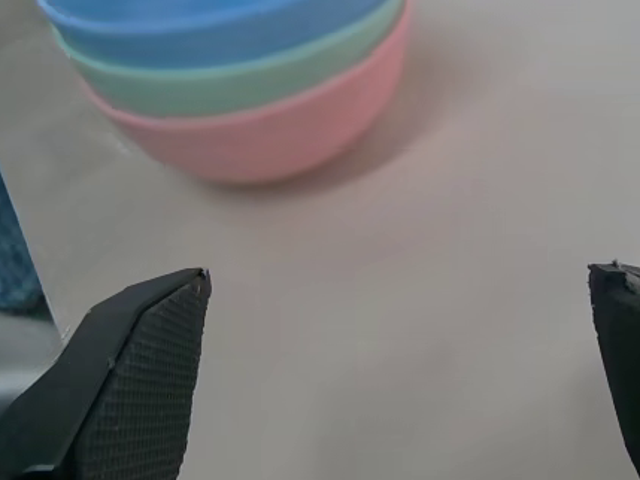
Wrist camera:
From where this photo was taken, how far away is the spot at (118, 298) in cm? A rough figure will do.
8 centimeters
I want to know how far the pink bowl seen at (270, 133) is from the camera. (in cm) A rough figure will do.
22 centimeters
Give an estimate of the distance between the pink bowl seen at (270, 133) and the green bowl seen at (237, 72). (in cm) A rough figure will do.
3 centimeters
If you measured from the camera, how much farther would the spot at (23, 142) be than the spot at (625, 306) in cm? A rough figure will do.
24 centimeters
Let me know the depth of the spot at (455, 263). (in cm) A rough figure will do.
21 centimeters
Tell me if the green bowl seen at (237, 72) is nearer to the camera than 30 centimeters.
yes
Between the spot at (625, 377) and the spot at (23, 142), how far is it in cm? A rough figure will do.
33 centimeters
depth from camera for the spot at (302, 87)
(in cm) A rough figure will do.
21 centimeters
